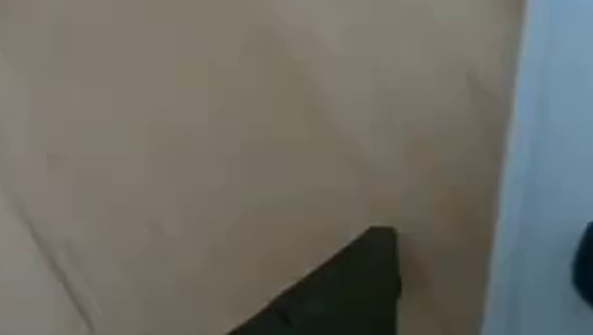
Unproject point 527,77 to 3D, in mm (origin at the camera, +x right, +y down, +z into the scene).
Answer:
(40, -16, 108)

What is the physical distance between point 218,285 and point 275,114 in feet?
0.10

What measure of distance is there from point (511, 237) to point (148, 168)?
0.06 m

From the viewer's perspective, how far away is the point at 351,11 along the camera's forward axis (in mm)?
114

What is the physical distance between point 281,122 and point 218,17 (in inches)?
0.85

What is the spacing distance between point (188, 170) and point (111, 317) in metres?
0.03

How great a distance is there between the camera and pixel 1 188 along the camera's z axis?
0.13 meters

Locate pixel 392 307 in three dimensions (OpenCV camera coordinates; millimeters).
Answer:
(14, 20, 93)

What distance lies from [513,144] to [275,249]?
4.5 centimetres

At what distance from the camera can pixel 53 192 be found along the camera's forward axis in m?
0.12

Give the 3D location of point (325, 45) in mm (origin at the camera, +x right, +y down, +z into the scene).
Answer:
(5, -21, 115)

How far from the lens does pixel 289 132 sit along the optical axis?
0.12 meters

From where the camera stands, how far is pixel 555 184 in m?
0.11

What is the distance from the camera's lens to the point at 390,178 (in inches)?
4.45

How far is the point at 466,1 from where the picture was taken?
11.0 cm

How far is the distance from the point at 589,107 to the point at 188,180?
7.1 cm

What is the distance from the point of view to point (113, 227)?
12.2 centimetres

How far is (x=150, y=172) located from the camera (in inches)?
4.77
